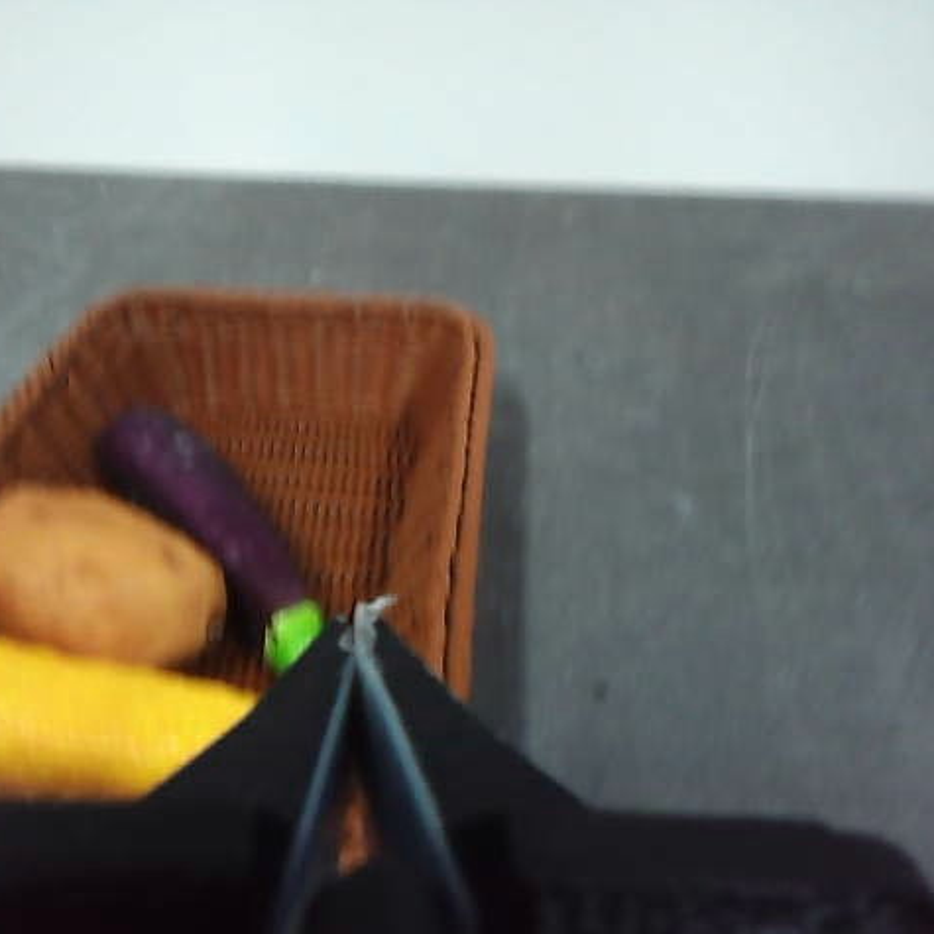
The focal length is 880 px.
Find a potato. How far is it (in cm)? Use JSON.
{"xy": [89, 573], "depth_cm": 27.5}
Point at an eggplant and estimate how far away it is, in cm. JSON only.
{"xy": [207, 514], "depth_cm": 32.1}
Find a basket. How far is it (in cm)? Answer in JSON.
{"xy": [392, 388], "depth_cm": 43.4}
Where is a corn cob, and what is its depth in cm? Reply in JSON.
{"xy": [56, 714], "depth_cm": 25.0}
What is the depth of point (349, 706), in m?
0.106
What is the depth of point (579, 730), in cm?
30.7
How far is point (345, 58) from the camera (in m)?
0.662
